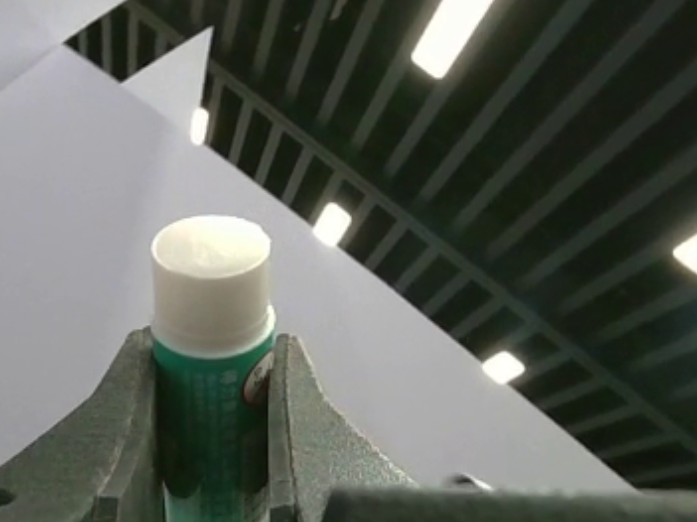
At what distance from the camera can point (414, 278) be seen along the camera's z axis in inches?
128.15

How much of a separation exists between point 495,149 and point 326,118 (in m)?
0.678

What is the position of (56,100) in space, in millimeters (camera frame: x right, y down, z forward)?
(-373, -206, 958)

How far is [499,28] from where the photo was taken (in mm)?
2193

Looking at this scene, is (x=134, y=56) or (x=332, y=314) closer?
(x=332, y=314)

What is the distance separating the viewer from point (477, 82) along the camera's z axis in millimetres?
2379

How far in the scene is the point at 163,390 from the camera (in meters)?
0.119

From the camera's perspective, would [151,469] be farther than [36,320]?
No

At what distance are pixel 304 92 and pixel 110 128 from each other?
77.68 inches

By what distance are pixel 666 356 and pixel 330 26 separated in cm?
156.6

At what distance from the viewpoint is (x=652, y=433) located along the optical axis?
3.029 m

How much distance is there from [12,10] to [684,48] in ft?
5.275

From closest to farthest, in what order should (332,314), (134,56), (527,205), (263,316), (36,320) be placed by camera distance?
(263,316) < (36,320) < (332,314) < (527,205) < (134,56)

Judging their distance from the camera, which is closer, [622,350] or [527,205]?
[527,205]

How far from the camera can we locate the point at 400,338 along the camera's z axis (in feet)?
3.062

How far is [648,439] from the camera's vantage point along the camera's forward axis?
3.058m

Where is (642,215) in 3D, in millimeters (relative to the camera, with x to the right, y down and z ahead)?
(861, -136, 2408)

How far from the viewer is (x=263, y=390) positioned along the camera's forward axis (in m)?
0.127

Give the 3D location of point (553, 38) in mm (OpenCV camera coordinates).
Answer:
(510, -561, 2020)

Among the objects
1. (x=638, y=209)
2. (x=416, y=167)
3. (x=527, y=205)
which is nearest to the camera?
(x=638, y=209)

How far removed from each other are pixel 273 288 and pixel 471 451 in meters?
0.292

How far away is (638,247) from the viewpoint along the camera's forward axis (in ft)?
8.192

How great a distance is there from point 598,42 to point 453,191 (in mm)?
860
